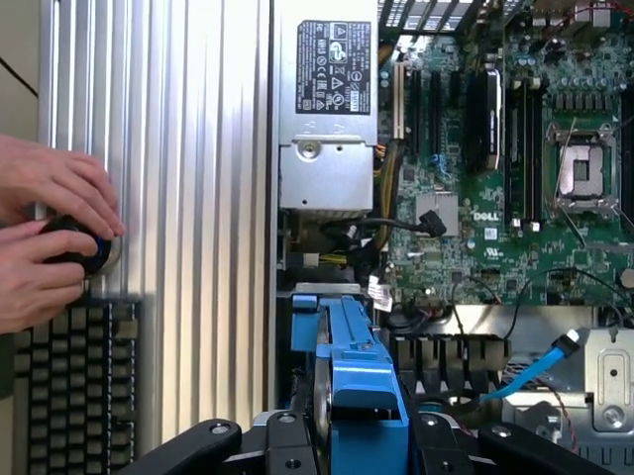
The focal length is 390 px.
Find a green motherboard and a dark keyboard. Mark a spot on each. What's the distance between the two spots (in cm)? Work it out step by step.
Green motherboard: at (487, 199), depth ≈ 41.2 cm
Dark keyboard: at (68, 386), depth ≈ 39.5 cm
Offset in the image plane ≈ 47.7 cm
Depth offset = 41.2 - 39.5 = 1.7 cm
Distance = √(offset in the image plane² + depth offset²) = √(47.7² + 1.7²) = 47.7 cm
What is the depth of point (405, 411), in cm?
10.2
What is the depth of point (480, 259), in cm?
41.1
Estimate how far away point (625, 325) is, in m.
0.42
